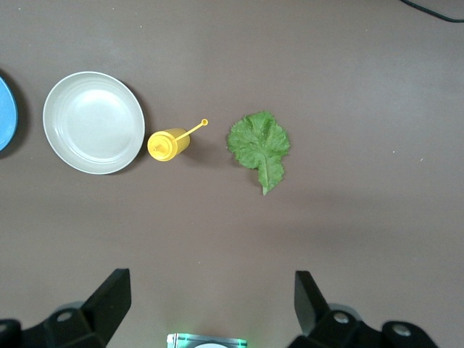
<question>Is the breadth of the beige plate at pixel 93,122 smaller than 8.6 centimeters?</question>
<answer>No.</answer>
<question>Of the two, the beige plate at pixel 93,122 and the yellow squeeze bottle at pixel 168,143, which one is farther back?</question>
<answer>The beige plate.</answer>
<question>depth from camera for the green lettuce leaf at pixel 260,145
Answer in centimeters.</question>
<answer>Around 57.0 centimeters.</answer>
